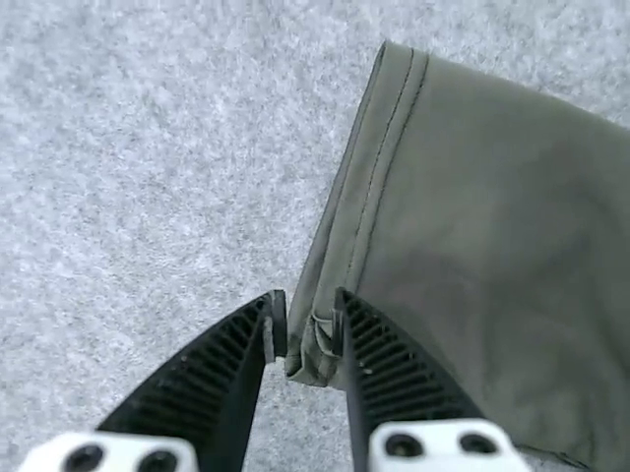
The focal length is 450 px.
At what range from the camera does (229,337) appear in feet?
0.351

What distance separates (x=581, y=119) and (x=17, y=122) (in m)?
0.238

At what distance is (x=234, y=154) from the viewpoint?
194mm

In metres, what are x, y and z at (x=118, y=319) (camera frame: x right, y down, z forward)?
(-0.086, 0.041, 0.208)

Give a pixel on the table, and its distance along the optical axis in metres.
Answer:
(149, 147), 0.194 metres

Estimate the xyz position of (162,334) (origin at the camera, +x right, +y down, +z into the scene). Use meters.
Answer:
(-0.066, 0.048, 0.209)

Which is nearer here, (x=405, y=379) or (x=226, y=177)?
(x=405, y=379)

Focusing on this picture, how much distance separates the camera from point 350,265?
19.5 cm

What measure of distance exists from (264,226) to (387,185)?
0.057m

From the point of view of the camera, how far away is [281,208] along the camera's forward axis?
198 mm

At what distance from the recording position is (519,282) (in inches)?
7.83

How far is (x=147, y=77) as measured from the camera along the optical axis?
18.8 cm

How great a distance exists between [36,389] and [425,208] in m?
0.200

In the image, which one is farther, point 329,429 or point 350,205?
point 329,429

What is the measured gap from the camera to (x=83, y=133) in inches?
7.58

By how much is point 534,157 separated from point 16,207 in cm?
22.6

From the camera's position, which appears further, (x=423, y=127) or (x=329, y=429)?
(x=329, y=429)

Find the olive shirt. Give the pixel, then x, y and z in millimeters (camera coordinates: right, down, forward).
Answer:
[472, 226], at (73, -2, 194)

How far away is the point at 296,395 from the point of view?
0.706 ft
